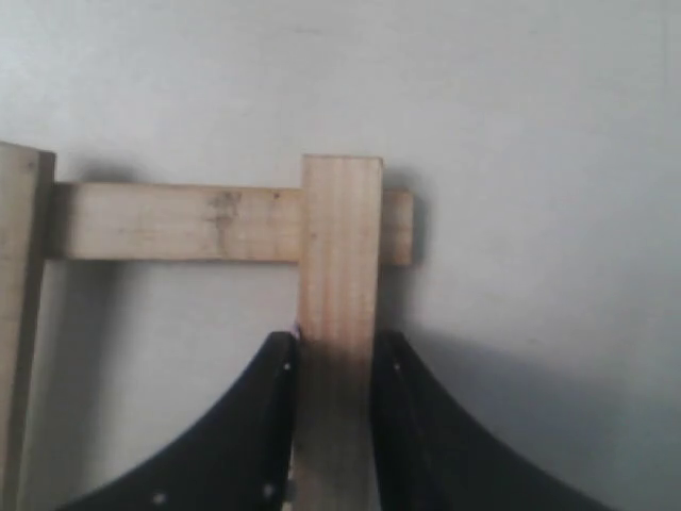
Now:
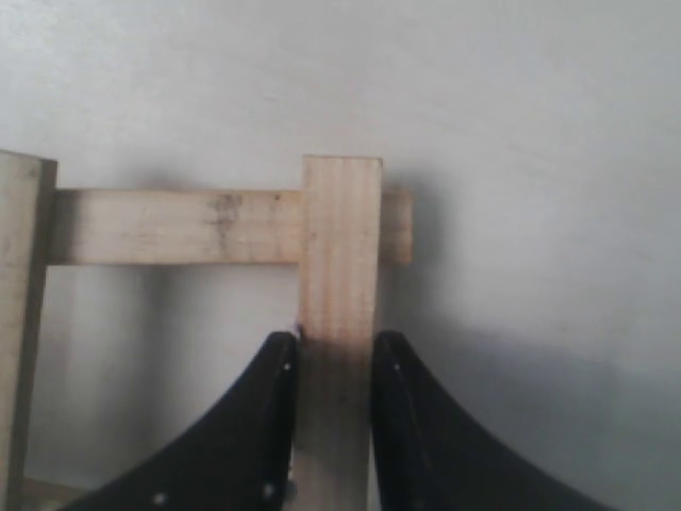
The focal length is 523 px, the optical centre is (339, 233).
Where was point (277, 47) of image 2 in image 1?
[544, 297]
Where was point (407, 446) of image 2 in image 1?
on the gripper
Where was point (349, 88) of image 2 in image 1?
[622, 343]
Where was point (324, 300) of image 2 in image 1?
moved
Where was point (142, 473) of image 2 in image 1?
on the gripper
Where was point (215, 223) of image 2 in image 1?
moved
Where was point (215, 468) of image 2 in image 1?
on the gripper
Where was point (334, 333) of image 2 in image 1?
moved
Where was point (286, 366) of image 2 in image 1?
on the gripper
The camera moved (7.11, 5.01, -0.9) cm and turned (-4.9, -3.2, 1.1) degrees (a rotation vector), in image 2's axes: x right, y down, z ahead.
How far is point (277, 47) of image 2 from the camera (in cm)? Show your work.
Match in image 1: (544, 297)
Lens distortion: small
With the camera's turn undone = (544, 297) rotated by (4.9, 3.2, -1.1) degrees = (578, 249)
Shift in x = 578 - 277 = 301 px
Pixels from centre = 578 - 339 = 239 px
Depth = (focal length * move right - pixels from centre * move ahead) / shift = (523 * 7.11 - 239 * (-0.9)) / 301 = (3718.53 - (-215.1)) / 301 = 3933.63 / 301 = 13.1 cm
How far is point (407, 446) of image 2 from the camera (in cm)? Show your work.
Match in image 1: it moves with the camera, so can't triangulate
Estimated depth: about 7.5 cm
